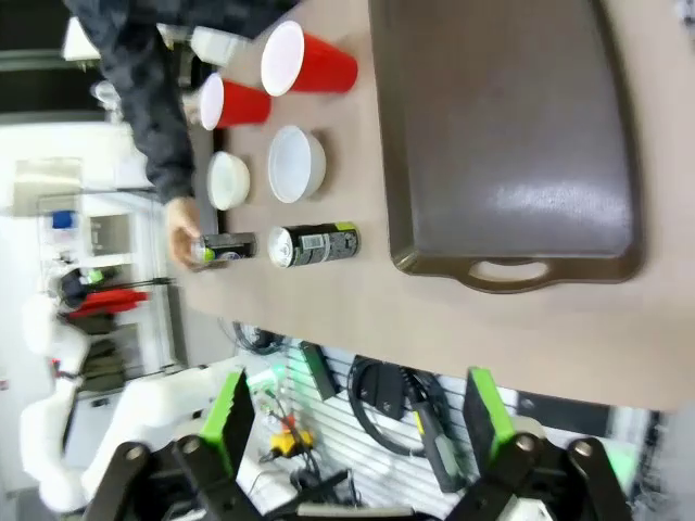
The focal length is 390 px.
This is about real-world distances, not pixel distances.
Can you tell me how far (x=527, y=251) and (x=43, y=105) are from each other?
4.665 m

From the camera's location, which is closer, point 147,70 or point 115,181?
point 147,70

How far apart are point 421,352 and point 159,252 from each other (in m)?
4.250

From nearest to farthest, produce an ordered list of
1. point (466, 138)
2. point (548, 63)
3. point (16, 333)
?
point (548, 63) < point (466, 138) < point (16, 333)

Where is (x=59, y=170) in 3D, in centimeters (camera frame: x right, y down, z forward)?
(-303.6, -101.4, 319.3)

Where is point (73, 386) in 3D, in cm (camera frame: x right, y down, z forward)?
(-76.8, 32.4, 85.9)

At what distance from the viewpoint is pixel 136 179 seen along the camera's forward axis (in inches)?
142.99

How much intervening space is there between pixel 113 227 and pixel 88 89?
1.591 metres

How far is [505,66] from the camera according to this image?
348 millimetres

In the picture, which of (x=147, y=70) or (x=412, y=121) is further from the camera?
(x=147, y=70)

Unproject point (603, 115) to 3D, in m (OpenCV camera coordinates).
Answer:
(0.225, -0.138, 0.286)

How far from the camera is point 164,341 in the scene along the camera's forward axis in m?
4.146

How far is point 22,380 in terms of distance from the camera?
294.7 centimetres

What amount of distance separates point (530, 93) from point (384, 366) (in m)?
0.523

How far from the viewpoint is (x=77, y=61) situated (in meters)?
3.175

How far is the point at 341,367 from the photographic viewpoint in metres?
0.829

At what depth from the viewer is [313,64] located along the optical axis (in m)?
0.441

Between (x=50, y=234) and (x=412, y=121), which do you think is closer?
(x=412, y=121)

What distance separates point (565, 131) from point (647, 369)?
0.768 feet

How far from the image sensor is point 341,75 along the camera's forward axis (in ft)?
1.597

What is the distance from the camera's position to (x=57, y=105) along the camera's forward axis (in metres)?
3.093

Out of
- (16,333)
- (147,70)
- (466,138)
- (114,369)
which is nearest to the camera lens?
(466,138)

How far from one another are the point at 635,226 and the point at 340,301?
1.350 ft
